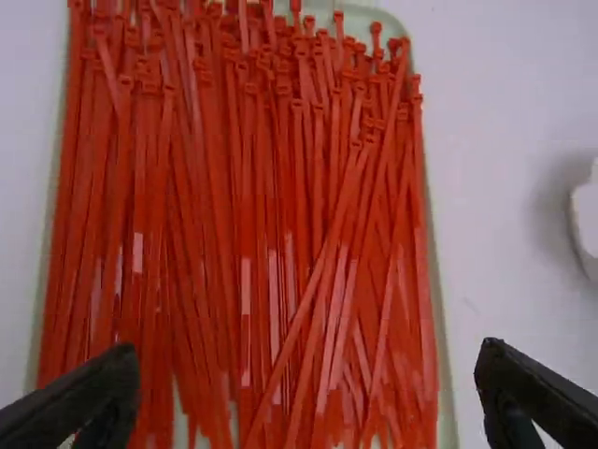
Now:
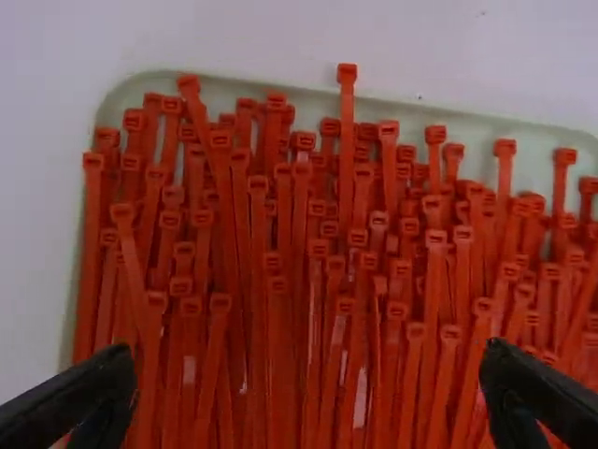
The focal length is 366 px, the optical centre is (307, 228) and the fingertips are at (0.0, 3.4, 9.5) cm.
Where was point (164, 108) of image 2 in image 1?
out of view
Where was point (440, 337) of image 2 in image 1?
[313, 108]
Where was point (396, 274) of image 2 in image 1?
[280, 73]
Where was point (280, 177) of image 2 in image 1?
[203, 23]
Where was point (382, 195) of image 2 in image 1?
[267, 38]
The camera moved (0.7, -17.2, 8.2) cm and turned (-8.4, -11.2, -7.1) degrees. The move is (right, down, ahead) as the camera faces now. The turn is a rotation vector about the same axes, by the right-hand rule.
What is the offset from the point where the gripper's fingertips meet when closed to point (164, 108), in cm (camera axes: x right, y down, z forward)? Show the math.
In image 1: out of view, so can't triangulate
Estimated depth ≈ 16.7 cm
Right of the camera = (x − centre x) × depth / focal length = (164 − 307) × 16.7 / 366 = -6.5 cm
Down from the camera = (y − centre y) × depth / focal length = (108 − 228) × 16.7 / 366 = -5.5 cm
Offset = (right, down, depth) − fingertips = (-6.5, -5.5, 16.7) − (0.0, 3.4, 9.5) = (-6.5, -8.9, 7.2) cm
Between the fingers? no
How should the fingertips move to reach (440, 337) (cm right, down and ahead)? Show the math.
In image 1: (313, 108)
Lens distortion: small
With the camera's turn undone = (313, 108) rotated by (8.4, 11.2, 7.1) degrees = (408, 47)
Shift in y = 47 − 337 = -290 px
Pixels from centre = 47 − 228 = -181 px
Depth = (focal length × move down − pixels from centre × move ahead) / shift = (366 × (-17.2) − (-181) × 8.2) / (-290) = (-6295.2 − (-1484.2)) / (-290) = -4811 / (-290) = 16.6 cm
Right of the camera = (x − centre x) × depth / focal length = (440 − 307) × 16.6 / 366 = 6.0 cm
Down from the camera = (y − centre y) × depth / focal length = (337 − 228) × 16.6 / 366 = 4.9 cm
Offset = (right, down, depth) − fingertips = (6.0, 4.9, 16.6) − (0.0, 3.4, 9.5) = (6.0, 1.5, 7.1) cm
Between the fingers? no
